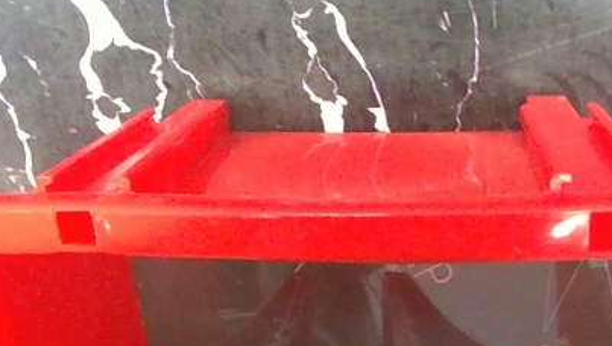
the spot at pixel <450, 287> depth: 7.5 in
the spot at pixel <240, 240> observed depth: 4.4 in
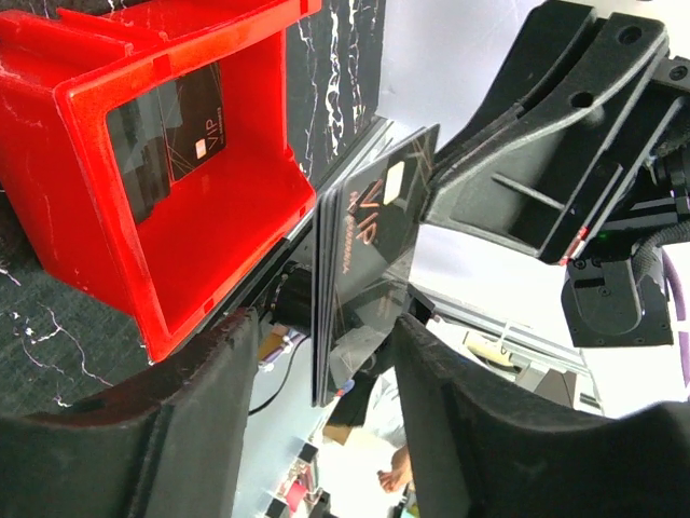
the spot at pixel <468, 393> depth: 3.1 in
the spot at pixel <530, 325> observed depth: 29.5 in
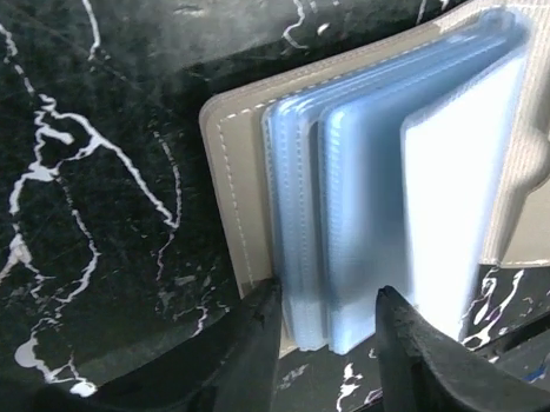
the spot at pixel <15, 7> depth: 3.3 in
the spot at pixel <547, 221> observed depth: 6.7 in
